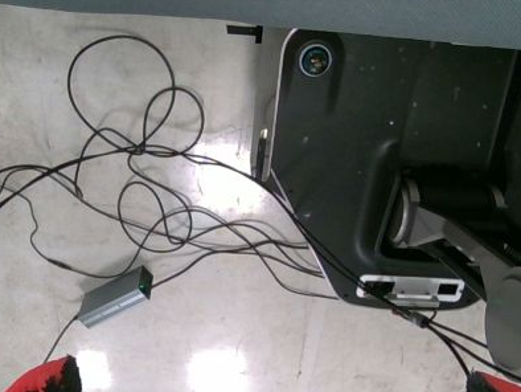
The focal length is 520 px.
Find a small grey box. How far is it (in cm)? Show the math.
Location: (115, 298)
Edge pixels: (75, 317), (153, 277)
Span in pixels = √((153 - 75)² + (317 - 277)²) = 88 px
Physical span ≈ 23.4 cm
Depth = focal length · physical span / span in pixels = 520 · 23.4 / 88 = 138.3 cm
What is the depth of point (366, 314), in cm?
151.9
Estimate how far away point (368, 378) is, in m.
1.699
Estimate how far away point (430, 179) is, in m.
0.874
